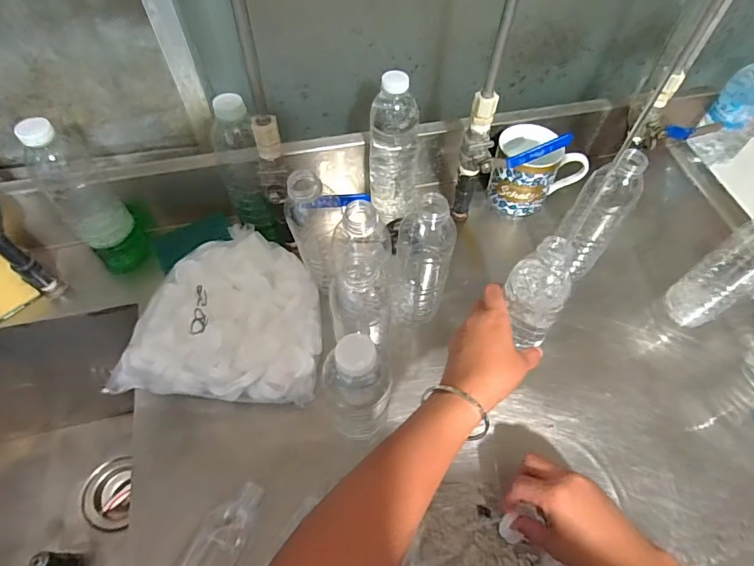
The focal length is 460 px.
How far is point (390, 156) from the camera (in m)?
0.559
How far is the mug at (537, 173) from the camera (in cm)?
66.0
